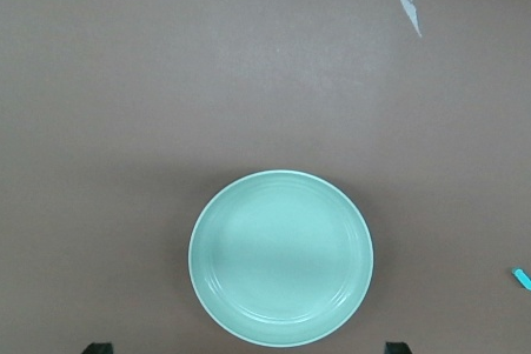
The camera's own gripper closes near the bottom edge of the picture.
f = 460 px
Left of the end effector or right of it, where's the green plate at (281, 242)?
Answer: Right.
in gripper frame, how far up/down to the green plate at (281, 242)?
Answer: 38 millimeters down.
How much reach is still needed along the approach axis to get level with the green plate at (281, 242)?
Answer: 343 millimeters.
